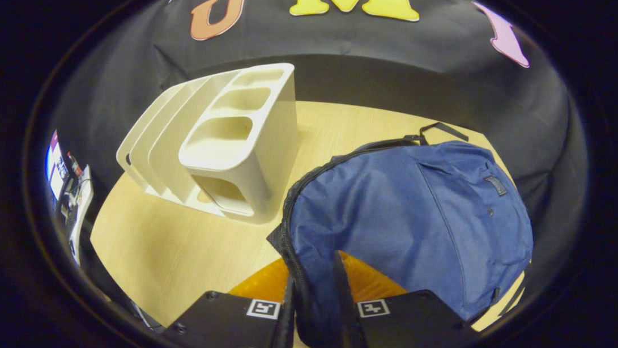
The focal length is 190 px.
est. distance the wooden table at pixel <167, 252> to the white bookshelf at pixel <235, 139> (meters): 0.289
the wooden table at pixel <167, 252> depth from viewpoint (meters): 0.258
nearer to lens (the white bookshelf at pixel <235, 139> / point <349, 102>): white bookshelf at pixel <235, 139>
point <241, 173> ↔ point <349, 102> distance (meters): 0.511
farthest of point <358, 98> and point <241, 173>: point <358, 98>
